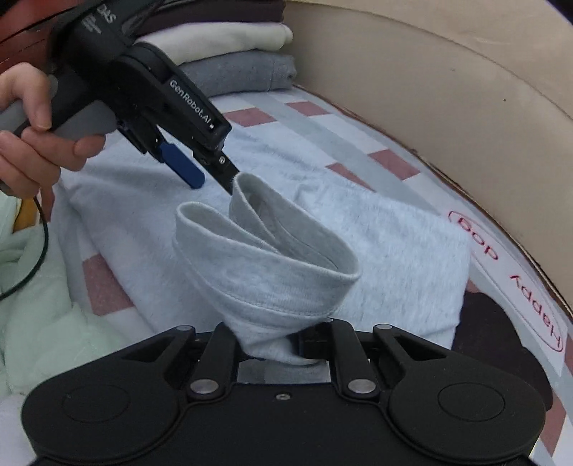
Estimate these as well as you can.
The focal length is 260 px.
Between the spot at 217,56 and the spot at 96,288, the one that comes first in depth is the spot at 96,288.
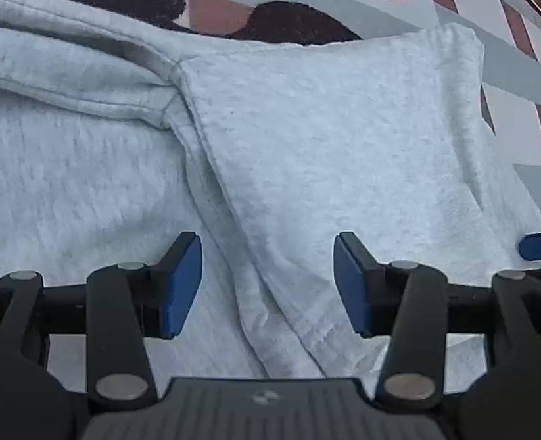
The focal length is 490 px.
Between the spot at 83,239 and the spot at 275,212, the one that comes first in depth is the spot at 83,239.
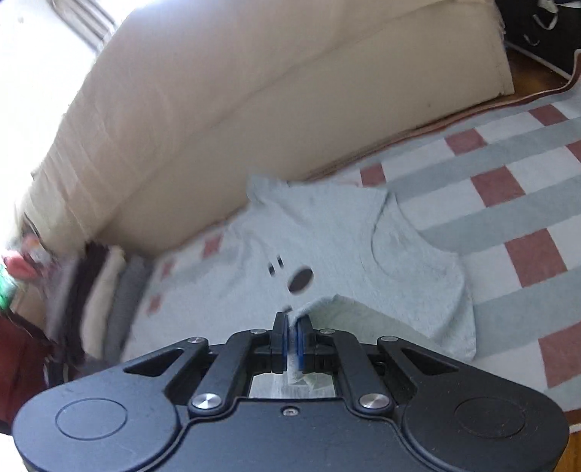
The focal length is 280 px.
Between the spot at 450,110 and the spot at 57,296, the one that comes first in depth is the spot at 450,110.
